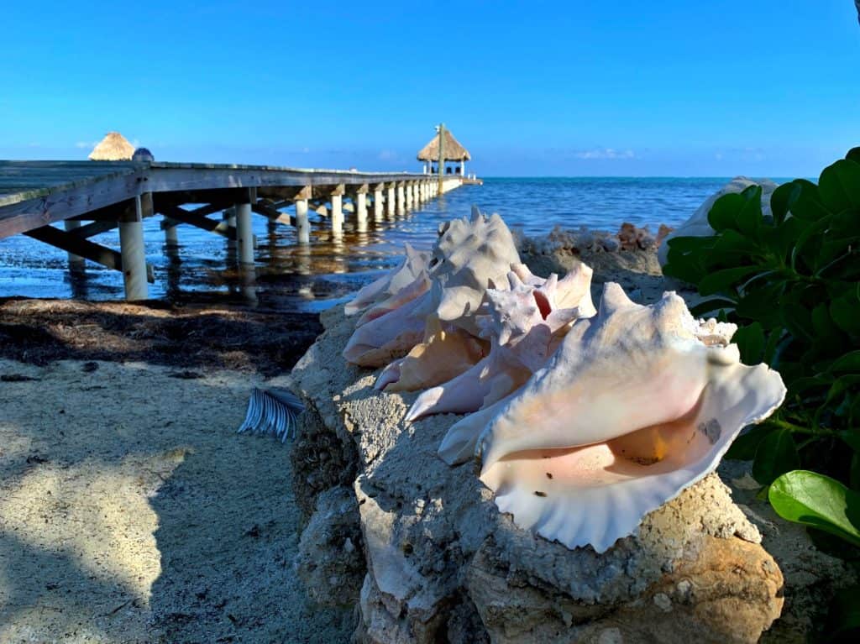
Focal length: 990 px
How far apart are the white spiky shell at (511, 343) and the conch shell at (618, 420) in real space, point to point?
17 cm
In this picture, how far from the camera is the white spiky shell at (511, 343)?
87 cm
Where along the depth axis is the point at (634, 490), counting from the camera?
69 cm
